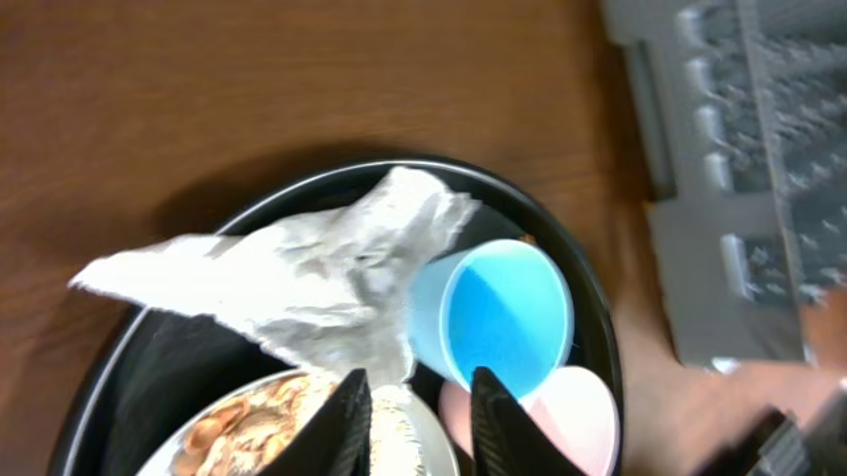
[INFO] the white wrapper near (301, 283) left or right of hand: left
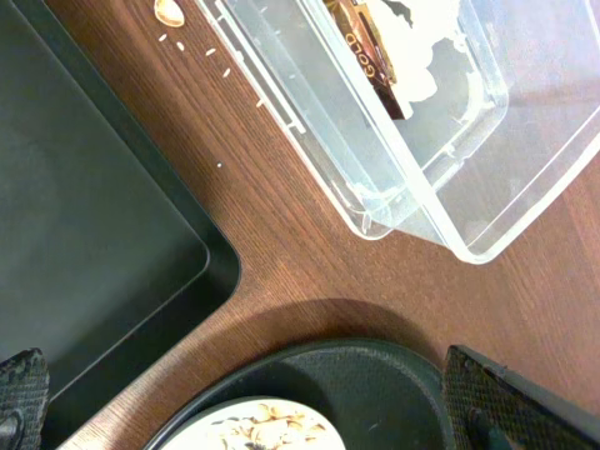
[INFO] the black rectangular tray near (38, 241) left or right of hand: left
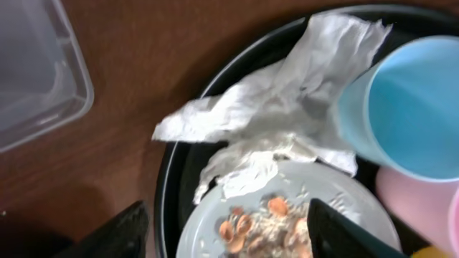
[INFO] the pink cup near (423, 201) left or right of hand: right
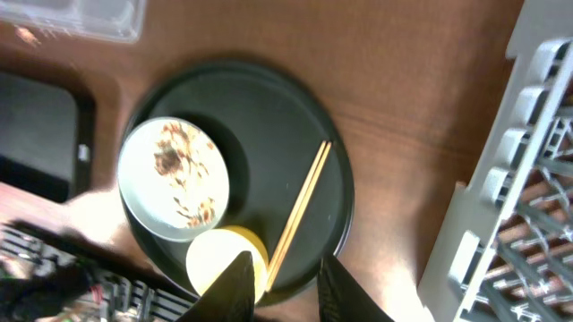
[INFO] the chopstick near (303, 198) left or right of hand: right
